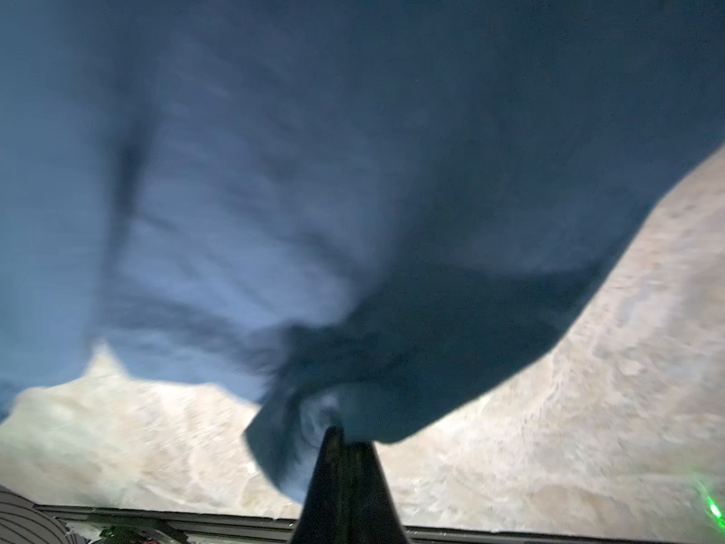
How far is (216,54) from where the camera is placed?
0.201 feet

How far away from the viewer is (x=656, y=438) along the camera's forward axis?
0.121 m

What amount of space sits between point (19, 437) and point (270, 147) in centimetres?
40.8

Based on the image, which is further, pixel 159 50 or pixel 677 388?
pixel 677 388

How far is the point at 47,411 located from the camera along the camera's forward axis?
8.60 inches

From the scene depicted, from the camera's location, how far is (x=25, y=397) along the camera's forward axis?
211mm

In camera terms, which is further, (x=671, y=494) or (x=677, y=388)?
(x=671, y=494)

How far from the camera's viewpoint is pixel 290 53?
0.060m

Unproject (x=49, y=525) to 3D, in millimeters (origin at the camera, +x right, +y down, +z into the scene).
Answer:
(-574, 431, 521)

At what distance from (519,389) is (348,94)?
0.109 meters

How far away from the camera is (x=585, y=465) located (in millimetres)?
138

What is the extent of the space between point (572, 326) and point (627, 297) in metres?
0.015

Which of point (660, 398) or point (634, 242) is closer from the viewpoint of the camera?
point (634, 242)

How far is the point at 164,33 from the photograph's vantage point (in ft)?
0.193

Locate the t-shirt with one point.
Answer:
[321, 235]

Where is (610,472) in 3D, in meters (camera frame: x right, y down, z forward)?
(0.104, 0.079, 0.138)

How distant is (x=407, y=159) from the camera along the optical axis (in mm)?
70

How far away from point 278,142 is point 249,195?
0.048 feet
